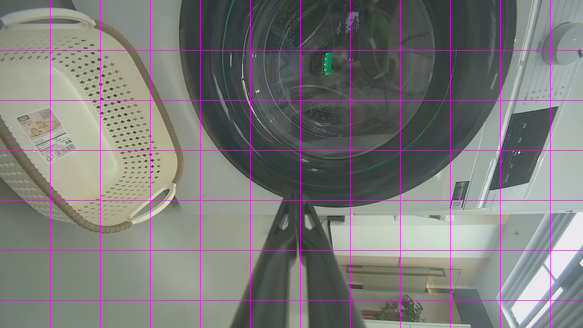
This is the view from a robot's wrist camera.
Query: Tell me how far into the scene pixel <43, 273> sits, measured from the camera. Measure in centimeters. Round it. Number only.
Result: 35
